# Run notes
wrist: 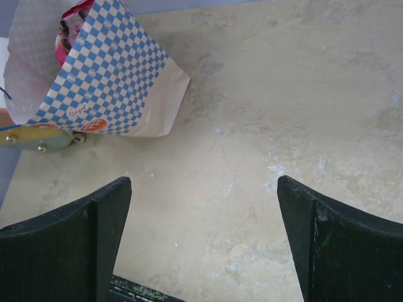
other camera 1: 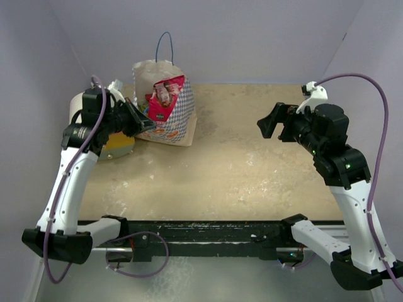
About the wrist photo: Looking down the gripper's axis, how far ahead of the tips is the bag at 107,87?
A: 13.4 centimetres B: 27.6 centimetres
B
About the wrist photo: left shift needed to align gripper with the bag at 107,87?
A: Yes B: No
A
